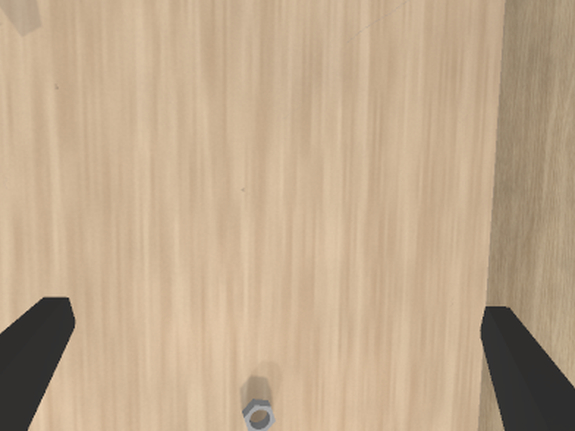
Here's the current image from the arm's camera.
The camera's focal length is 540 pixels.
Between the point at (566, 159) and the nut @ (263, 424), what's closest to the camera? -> the nut @ (263, 424)
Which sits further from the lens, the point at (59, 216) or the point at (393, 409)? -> the point at (393, 409)
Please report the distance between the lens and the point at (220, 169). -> 6.9 inches
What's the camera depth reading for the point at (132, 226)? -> 6.7 inches
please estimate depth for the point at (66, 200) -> 6.5 inches
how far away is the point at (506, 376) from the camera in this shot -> 4.2 inches
